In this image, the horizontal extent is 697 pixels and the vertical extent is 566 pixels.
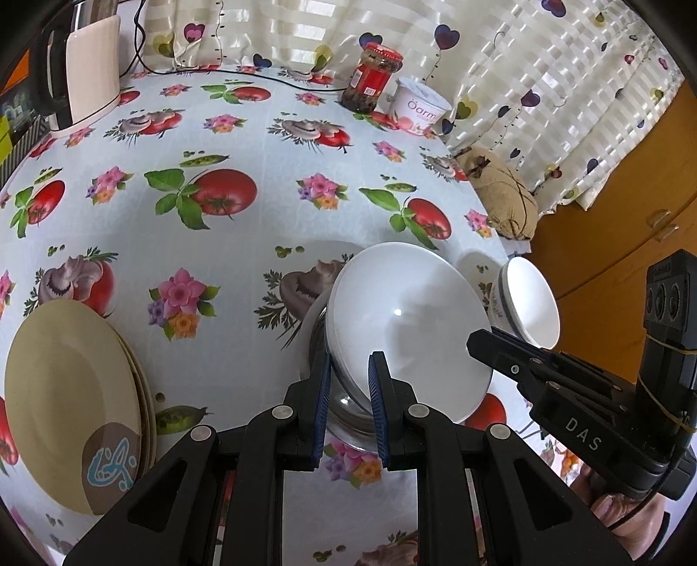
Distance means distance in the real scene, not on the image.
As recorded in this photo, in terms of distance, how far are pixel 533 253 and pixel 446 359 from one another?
3.243 ft

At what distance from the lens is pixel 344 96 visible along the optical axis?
0.383 meters

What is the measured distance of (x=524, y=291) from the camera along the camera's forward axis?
279mm

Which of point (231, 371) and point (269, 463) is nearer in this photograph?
point (269, 463)

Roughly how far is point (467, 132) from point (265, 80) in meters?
0.510

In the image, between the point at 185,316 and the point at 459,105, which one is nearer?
the point at 185,316

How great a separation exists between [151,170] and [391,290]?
0.273 m

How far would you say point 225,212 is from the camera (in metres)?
0.222

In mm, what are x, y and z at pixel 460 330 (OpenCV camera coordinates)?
(78, 26, 172)

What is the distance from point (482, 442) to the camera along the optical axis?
6.4 cm

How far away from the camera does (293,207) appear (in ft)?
0.825

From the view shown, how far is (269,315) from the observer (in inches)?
7.79

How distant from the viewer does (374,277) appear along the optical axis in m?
0.158

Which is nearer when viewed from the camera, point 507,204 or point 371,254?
point 371,254

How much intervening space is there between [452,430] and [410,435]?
13mm

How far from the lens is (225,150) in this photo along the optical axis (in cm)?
25.4

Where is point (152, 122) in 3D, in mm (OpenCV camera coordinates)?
(-264, -230, 236)
